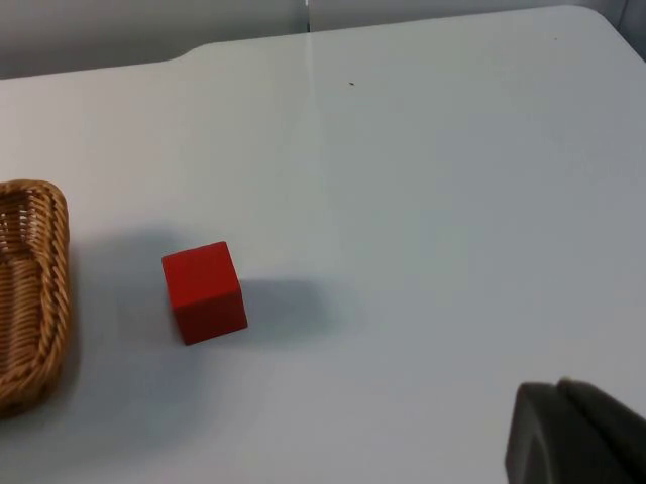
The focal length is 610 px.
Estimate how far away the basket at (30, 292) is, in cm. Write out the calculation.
Physical size ≈ 17.5 cm
Opposite edges: (35, 180), (35, 404)
Apparent size = 404 − 180 = 224 px
Depth = focal length × physical size ÷ apparent size = 610 × 17.5 ÷ 224 = 47.7 cm
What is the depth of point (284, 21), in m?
0.771
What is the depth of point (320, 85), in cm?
68.4
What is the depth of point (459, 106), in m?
0.647
